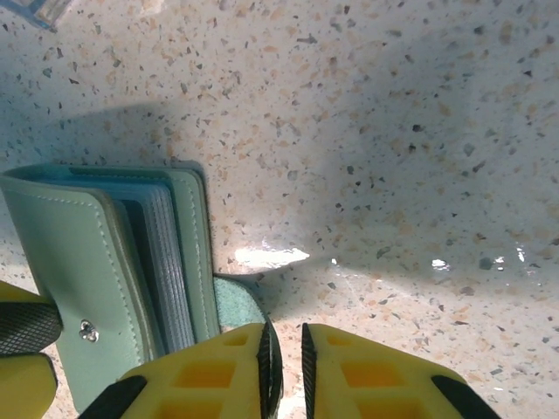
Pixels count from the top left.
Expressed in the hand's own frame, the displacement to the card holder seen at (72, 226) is 6 centimetres left, 2 centimetres up and 2 centimetres forward.
